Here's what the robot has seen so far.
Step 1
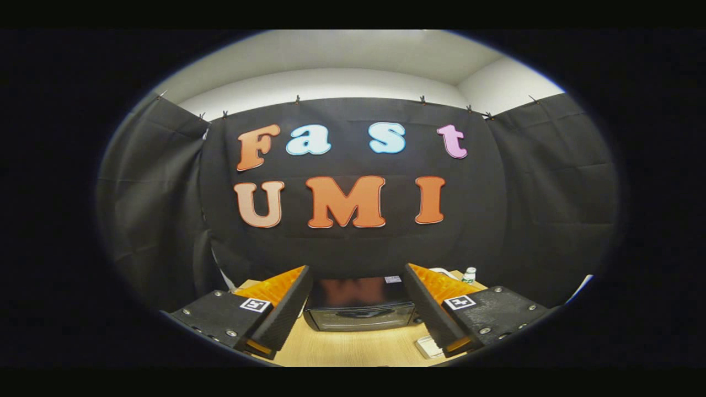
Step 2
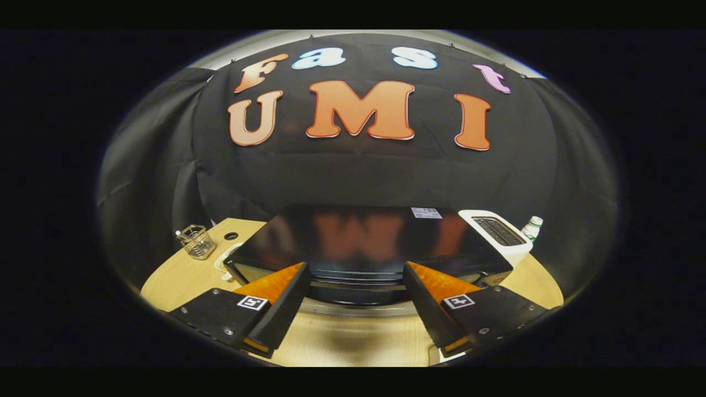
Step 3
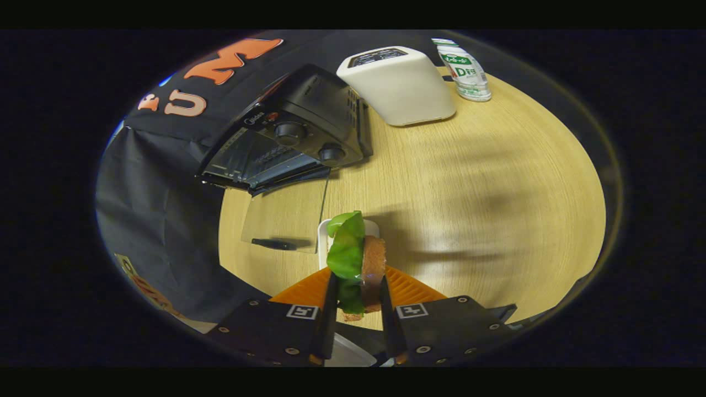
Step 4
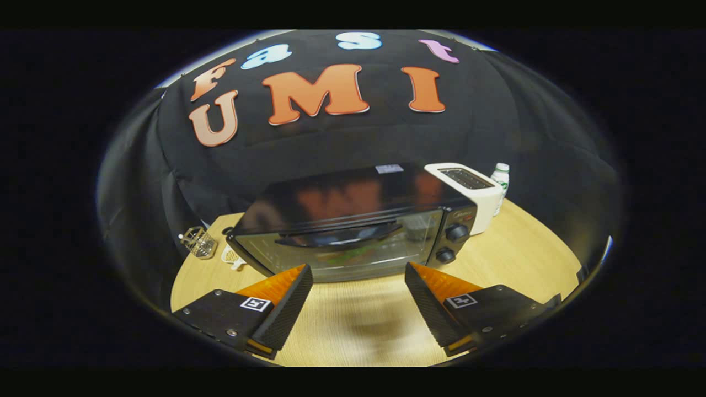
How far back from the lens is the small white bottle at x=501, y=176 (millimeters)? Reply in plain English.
368 millimeters, roughly.
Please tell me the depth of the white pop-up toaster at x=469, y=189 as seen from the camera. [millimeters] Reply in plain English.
Looks like 326 millimeters.
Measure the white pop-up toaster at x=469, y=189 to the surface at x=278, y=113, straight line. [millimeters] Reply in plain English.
Close to 627 millimeters.
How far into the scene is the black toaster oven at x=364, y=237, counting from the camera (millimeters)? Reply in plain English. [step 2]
That's 243 millimeters.
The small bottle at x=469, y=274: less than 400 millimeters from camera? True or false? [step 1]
false
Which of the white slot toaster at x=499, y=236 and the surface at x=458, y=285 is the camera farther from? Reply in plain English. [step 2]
That's the white slot toaster at x=499, y=236.
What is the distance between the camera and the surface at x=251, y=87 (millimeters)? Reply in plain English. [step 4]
I'd say 420 millimeters.
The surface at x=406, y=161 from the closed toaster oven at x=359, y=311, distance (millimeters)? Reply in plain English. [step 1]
It comes to 712 millimeters.
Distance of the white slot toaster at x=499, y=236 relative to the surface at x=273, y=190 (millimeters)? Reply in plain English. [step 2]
I get 761 millimeters.
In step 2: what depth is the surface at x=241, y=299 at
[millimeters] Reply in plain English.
Close to 69 millimeters.
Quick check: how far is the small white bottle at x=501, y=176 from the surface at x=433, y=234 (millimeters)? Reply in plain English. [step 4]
Just about 328 millimeters.
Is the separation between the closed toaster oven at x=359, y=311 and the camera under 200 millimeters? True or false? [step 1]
false
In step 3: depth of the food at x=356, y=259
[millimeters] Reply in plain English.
The depth is 119 millimeters.
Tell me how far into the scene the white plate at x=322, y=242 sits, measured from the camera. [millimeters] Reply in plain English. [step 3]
Close to 228 millimeters.
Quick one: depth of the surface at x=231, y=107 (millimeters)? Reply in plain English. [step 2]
The depth is 522 millimeters.
